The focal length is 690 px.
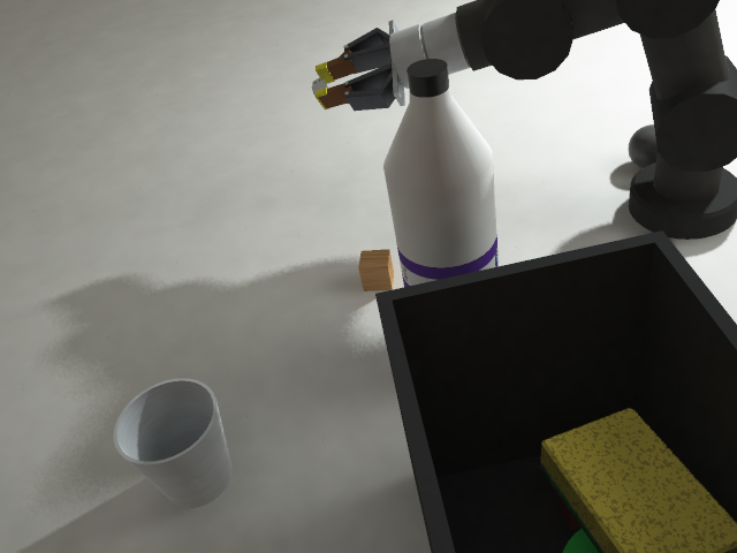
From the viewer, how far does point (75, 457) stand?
689 millimetres

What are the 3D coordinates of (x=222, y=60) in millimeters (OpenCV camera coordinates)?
(-290, -431, 1386)

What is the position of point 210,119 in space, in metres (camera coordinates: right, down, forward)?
(-0.273, -0.271, 1.200)

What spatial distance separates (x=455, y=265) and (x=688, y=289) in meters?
0.194

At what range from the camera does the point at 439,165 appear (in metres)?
0.520

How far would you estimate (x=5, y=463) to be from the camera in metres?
0.698

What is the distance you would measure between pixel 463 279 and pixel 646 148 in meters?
0.504

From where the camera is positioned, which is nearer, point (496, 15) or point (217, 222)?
point (496, 15)

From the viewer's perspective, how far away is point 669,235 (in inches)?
30.73

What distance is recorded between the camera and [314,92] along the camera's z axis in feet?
2.662

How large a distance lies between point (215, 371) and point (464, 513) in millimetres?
313

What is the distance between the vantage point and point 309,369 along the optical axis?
726 mm

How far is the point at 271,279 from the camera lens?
0.847 m

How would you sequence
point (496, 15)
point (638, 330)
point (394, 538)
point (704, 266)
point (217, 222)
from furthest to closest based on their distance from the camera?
1. point (217, 222)
2. point (704, 266)
3. point (496, 15)
4. point (394, 538)
5. point (638, 330)

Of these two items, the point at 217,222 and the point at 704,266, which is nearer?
the point at 704,266

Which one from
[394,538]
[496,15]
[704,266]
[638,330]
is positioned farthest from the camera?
[704,266]

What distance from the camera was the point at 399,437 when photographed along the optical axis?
64.4 centimetres

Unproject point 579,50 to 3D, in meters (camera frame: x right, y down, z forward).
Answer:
(0.358, -0.383, 1.170)

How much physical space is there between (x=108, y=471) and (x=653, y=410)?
49.6 cm

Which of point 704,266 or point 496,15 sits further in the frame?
point 704,266

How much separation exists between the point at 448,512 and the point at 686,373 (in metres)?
0.229

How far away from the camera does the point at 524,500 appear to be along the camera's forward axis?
573 mm

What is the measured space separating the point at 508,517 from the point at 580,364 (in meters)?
0.142
